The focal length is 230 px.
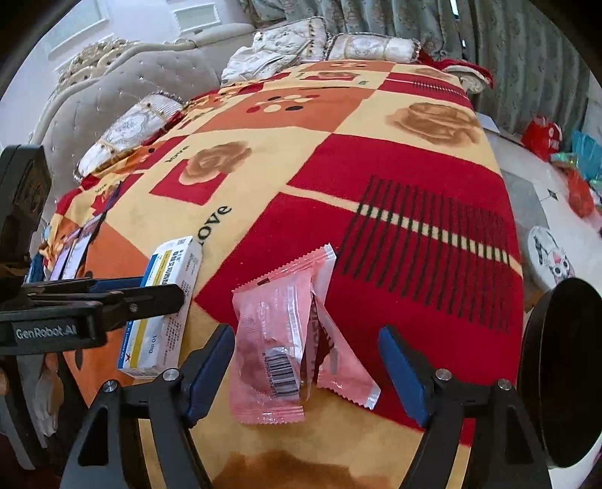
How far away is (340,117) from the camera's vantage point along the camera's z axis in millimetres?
298

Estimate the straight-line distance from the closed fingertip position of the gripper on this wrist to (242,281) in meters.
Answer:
0.064

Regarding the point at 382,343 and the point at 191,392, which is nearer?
the point at 191,392

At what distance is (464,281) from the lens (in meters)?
0.135

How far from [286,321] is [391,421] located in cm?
8.2

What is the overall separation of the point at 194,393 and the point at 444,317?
5.57 inches

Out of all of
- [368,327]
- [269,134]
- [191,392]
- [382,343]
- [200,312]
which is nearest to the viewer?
[191,392]

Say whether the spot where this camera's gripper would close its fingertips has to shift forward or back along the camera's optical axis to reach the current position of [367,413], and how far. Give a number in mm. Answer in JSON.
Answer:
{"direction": "back", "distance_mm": 22}

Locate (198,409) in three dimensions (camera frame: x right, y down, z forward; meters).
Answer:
(-0.035, 0.048, 0.062)

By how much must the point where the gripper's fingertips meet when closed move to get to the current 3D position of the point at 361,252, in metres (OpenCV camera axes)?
(0.041, -0.047, 0.034)

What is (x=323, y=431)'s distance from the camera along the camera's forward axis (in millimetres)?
105

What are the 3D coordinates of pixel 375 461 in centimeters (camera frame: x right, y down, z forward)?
(4.0, 10.6, 8.9)

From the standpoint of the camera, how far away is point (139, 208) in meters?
0.277

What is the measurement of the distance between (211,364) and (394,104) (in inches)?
17.74

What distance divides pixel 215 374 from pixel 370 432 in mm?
88

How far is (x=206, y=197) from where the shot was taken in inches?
9.42

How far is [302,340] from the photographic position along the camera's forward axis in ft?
0.351

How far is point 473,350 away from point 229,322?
0.162 m

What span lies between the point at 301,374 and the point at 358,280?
0.074m

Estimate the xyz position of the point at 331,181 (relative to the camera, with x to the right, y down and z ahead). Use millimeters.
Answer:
(28, -83, 212)

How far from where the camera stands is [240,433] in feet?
0.362

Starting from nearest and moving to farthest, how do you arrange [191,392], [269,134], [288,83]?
1. [191,392]
2. [269,134]
3. [288,83]

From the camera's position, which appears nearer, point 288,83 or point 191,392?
point 191,392

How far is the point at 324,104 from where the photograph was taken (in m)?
0.345

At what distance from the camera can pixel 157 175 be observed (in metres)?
0.327

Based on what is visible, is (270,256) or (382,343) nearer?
(382,343)

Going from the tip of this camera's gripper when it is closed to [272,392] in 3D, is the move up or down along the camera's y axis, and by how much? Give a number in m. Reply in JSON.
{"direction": "down", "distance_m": 0.026}
